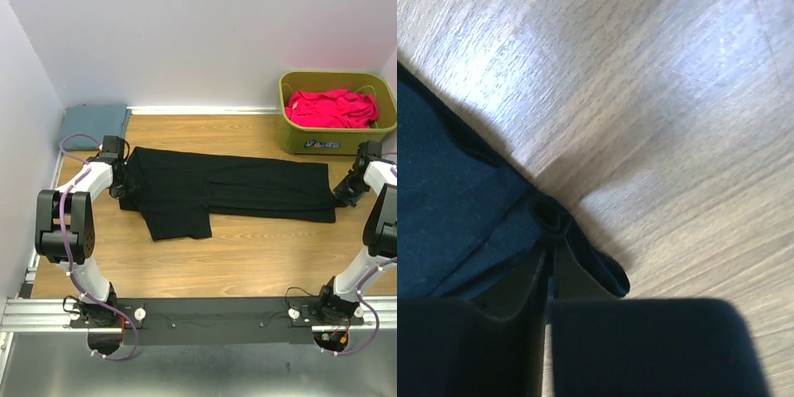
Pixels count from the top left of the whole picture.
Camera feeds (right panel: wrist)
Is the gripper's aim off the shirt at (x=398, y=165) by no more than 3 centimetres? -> nope
